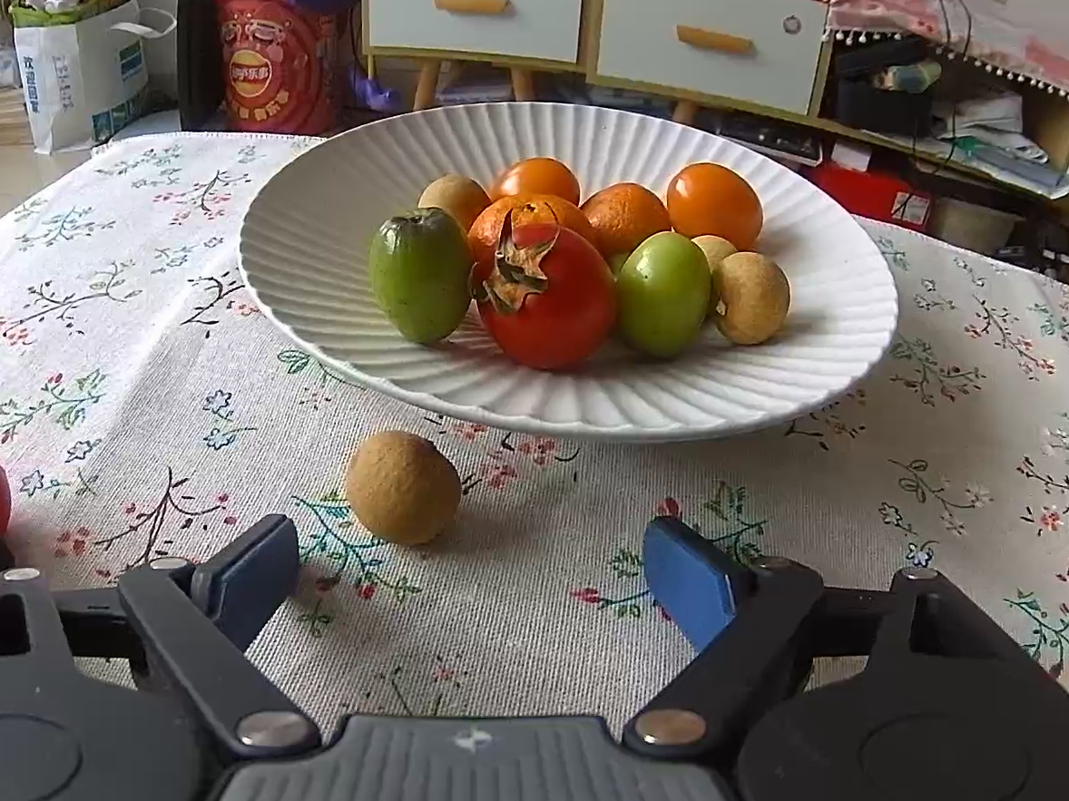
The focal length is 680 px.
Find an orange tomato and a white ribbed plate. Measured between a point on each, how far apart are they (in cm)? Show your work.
Orange tomato: at (533, 177), depth ≈ 23.2 cm
White ribbed plate: at (311, 222), depth ≈ 21.8 cm
Gap in the image plane ≈ 7.8 cm
Depth gap = 23.2 - 21.8 = 1.4 cm
Total distance = sqrt(gap in the image plane^2 + depth gap^2) = sqrt(7.8^2 + 1.4^2) = 7.9 cm
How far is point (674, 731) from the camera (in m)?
0.06
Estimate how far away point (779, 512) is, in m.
0.16
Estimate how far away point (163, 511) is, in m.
0.16
